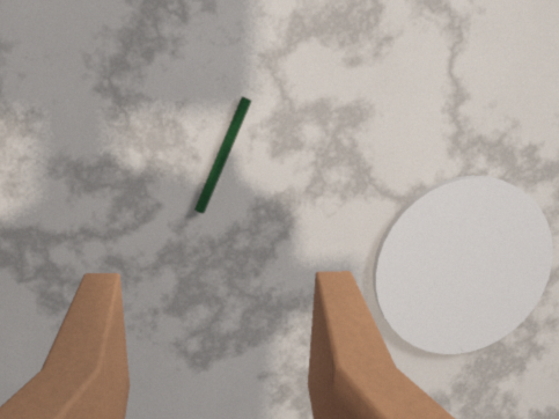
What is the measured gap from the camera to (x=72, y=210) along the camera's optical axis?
28.1cm

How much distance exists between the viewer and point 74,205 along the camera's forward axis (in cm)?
28.1

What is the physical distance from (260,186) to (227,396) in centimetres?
9.9

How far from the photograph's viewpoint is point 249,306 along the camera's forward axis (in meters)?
0.313

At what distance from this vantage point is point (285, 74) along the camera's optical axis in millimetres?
287

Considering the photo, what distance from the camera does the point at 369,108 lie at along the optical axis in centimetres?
30.0

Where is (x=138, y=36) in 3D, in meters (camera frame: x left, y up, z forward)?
(0.054, 0.067, 0.268)

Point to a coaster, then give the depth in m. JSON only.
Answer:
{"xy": [462, 264], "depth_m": 0.328}

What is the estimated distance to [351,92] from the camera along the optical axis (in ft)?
0.970

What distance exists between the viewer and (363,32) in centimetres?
29.0

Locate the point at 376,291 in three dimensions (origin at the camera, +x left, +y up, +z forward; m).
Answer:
(-0.043, -0.036, 0.321)

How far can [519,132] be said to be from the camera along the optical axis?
0.320 m
